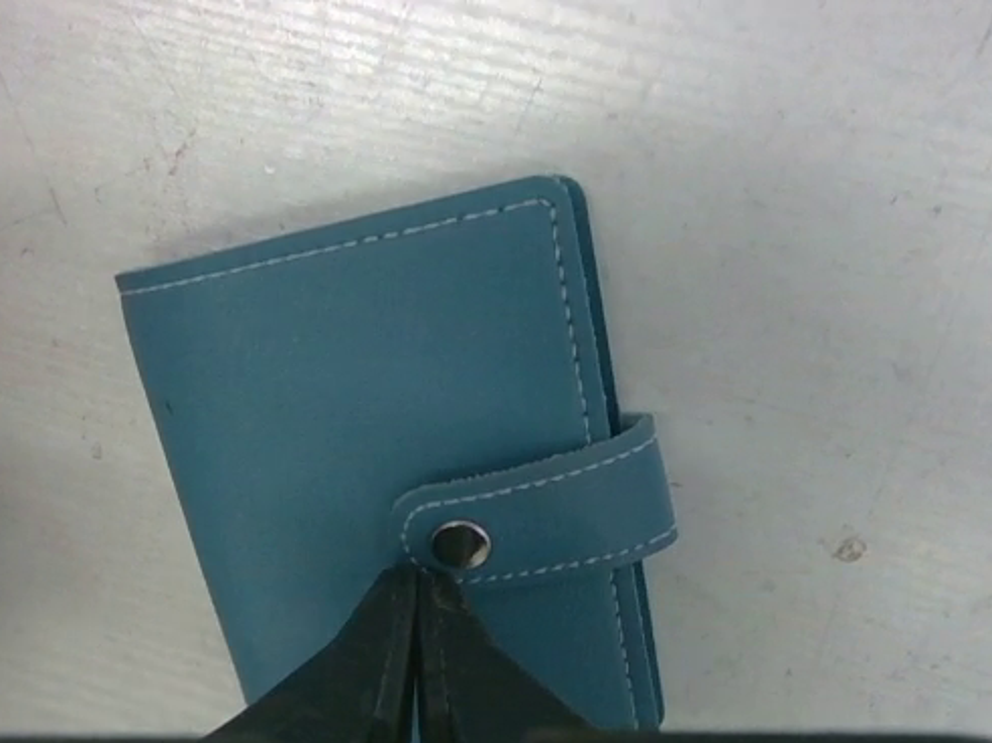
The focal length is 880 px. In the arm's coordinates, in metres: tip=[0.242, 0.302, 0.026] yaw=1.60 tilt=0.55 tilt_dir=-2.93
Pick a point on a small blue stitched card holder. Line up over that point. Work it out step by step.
Small blue stitched card holder: at (376, 362)
Where the gripper would land: (426, 548)
Offset right in the picture ≈ -0.006 m
Offset up in the picture ≈ 0.038 m
Picture right, in the arm's axes = (cos(yaw), sin(yaw)) = (cos(1.60), sin(1.60)) = (-0.029, 1.000)
Picture up, in the arm's axes = (-sin(yaw), cos(yaw)) = (-1.000, -0.029)
Move = offset right * picture right + offset up * picture up = -0.006 * (-0.029, 1.000) + 0.038 * (-1.000, -0.029) = (-0.038, -0.007) m
New position = tip + move = (0.242, 0.302) + (-0.038, -0.007) = (0.204, 0.295) m
Length of the move = sqrt((-0.038)^2 + (-0.007)^2) = 0.039 m
Lined up before the move (within 0.02 m)? 0.039 >= 0.02, so no
